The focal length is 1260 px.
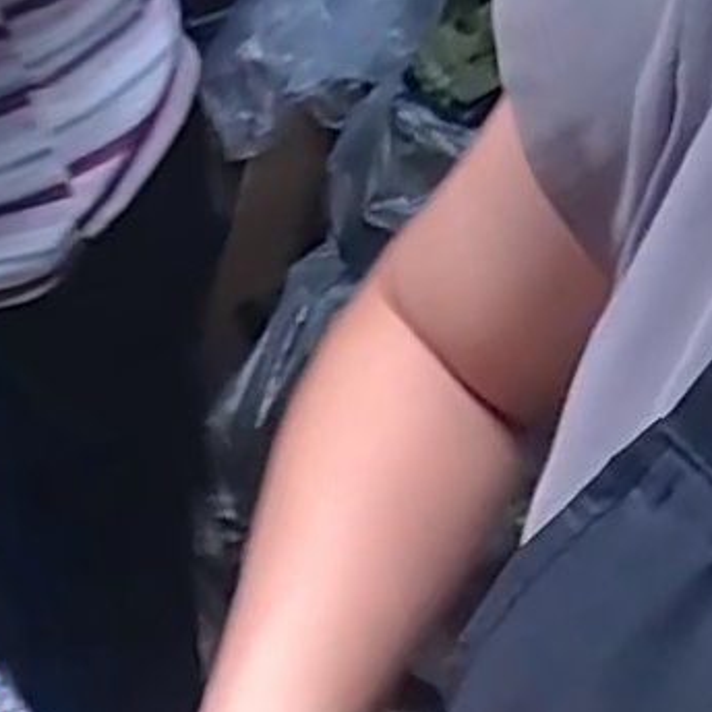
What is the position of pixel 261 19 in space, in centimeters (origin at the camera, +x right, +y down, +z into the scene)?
(-9.6, -34.0, 128.6)

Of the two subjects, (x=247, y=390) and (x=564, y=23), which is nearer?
(x=564, y=23)

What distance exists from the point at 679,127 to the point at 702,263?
1.46 inches

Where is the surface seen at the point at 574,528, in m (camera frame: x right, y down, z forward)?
(0.042, 0.034, 0.244)

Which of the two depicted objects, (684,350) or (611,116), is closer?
(684,350)

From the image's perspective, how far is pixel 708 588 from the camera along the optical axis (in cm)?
22.1

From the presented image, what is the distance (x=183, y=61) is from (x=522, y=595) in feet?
1.821

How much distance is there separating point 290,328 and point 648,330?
91.8cm

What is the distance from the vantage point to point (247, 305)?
4.801ft

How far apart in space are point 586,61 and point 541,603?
121 mm

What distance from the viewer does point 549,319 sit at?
37.0 cm

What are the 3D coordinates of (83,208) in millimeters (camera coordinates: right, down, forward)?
(-157, -85, 721)

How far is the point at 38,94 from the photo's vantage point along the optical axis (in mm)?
688

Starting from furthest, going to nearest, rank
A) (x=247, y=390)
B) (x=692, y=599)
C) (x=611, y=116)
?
(x=247, y=390), (x=611, y=116), (x=692, y=599)

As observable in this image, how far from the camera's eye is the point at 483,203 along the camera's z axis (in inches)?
14.44

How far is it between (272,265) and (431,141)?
0.417 meters

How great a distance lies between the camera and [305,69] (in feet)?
4.267

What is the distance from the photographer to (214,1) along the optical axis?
1.328m

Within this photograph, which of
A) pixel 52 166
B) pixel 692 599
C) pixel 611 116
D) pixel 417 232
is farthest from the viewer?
pixel 52 166

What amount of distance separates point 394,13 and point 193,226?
11.93 inches

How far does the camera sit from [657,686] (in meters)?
0.226

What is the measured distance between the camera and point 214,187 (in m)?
1.339

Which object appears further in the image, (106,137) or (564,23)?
(106,137)
